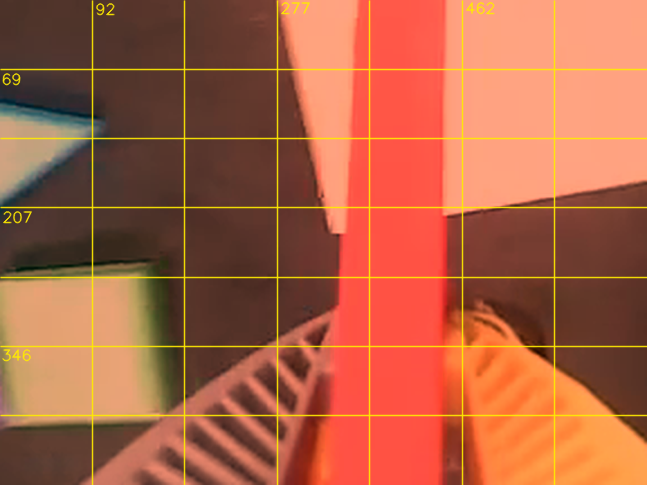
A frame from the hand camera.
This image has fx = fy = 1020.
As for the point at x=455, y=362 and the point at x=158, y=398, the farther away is the point at x=158, y=398.
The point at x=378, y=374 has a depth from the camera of 0.097 metres.
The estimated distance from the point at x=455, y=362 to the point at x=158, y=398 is 0.133 metres.
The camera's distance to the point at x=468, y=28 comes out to 0.201 metres.
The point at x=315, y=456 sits 0.112 metres from the camera.
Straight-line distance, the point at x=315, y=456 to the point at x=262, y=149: 0.121 metres.
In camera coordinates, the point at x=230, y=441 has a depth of 0.104 metres.
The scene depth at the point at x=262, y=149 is 0.224 metres.
